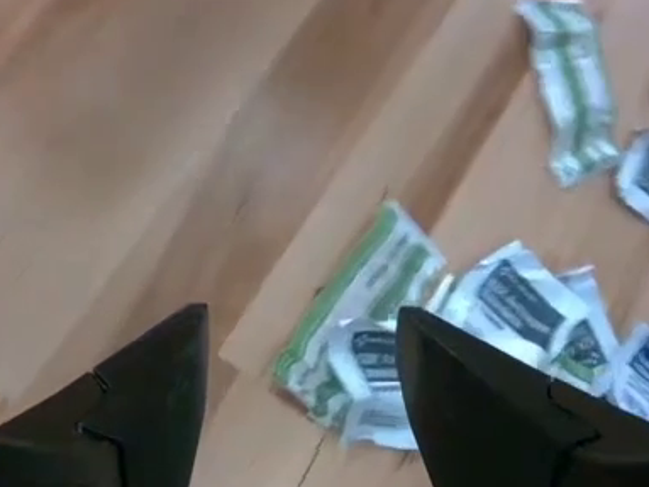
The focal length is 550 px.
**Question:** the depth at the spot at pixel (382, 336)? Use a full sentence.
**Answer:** The range from the camera to the spot at pixel (382, 336) is 20.3 cm.

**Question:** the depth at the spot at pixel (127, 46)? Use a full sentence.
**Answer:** The range from the camera to the spot at pixel (127, 46) is 18.2 cm.

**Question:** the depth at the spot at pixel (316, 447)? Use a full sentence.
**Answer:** The range from the camera to the spot at pixel (316, 447) is 19.4 cm.

